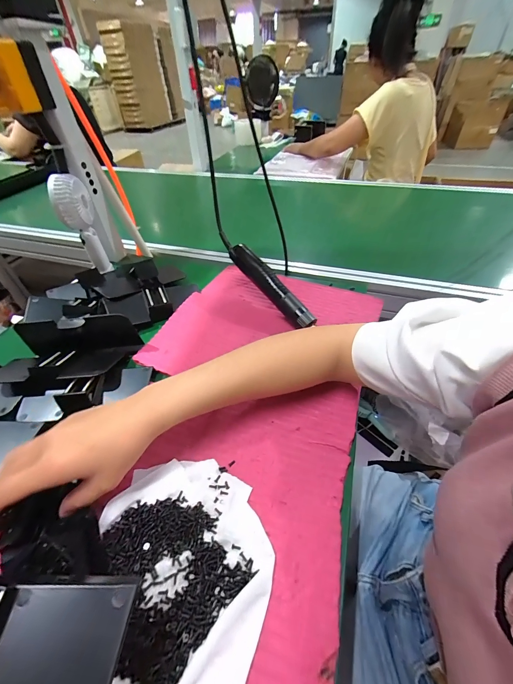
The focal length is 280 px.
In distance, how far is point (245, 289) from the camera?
548 millimetres

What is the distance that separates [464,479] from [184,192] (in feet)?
4.67

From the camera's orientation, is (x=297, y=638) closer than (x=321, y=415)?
Yes

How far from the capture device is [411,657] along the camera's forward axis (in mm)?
298

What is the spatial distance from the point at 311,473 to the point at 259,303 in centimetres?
30.8

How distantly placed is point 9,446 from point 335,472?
341 mm

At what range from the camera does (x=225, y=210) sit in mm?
1311

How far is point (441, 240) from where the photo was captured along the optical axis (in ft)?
3.85

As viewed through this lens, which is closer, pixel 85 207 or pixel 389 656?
pixel 389 656

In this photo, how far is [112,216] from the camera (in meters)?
0.63

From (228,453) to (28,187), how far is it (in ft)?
4.18

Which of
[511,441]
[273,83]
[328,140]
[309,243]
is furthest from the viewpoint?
[273,83]

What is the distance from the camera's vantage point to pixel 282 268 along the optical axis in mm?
615

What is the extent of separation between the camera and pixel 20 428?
31.0cm

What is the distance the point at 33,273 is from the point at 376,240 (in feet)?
6.06

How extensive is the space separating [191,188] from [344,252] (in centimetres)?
74.5

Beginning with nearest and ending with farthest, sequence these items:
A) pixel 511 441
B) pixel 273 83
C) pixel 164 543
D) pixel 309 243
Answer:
1. pixel 511 441
2. pixel 164 543
3. pixel 309 243
4. pixel 273 83

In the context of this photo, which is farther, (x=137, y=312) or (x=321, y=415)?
(x=137, y=312)

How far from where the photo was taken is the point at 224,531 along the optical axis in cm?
26.1

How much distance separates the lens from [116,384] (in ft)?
1.27

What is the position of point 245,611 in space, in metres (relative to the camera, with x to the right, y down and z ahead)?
(-0.009, 0.212, 0.223)

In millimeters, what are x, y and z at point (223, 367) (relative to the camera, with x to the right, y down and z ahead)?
(-35, 27, 301)

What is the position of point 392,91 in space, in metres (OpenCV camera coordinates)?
(0.445, -0.818, 0.926)
